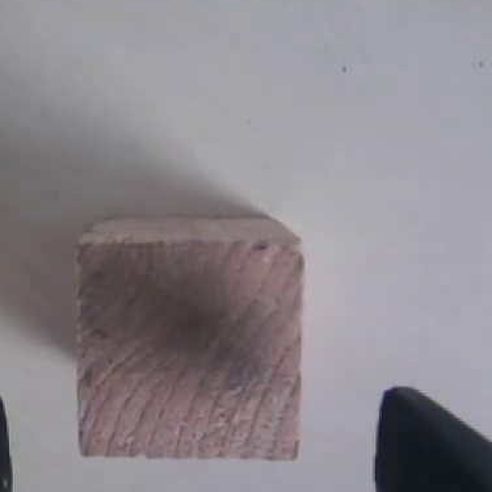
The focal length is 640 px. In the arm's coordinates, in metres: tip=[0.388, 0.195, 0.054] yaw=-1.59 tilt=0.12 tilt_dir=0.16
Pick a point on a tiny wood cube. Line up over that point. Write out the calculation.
Tiny wood cube: pixel (189, 327)
Where the gripper would land: (192, 387)
Gap right in the picture ≈ 0.000 m
Gap up in the picture ≈ 0.014 m
Picture right, in the arm's axes = (cos(yaw), sin(yaw)) = (cos(-1.59), sin(-1.59)) = (-0.019, -1.000)
Picture up, in the arm's axes = (-sin(yaw), cos(yaw)) = (1.000, -0.019)
Move = gap right × picture right + gap up × picture up = 0.000 × (-0.019, -1.000) + 0.014 × (1.000, -0.019) = (0.014, 0.000) m
Target = tip + move = (0.388, 0.195) + (0.014, 0.000) = (0.402, 0.195) m
Distance to move = √(0.014² + 0.000²) = 0.014 m
Already lined up (within 0.02 m)? 0.014 < 0.02, so yes
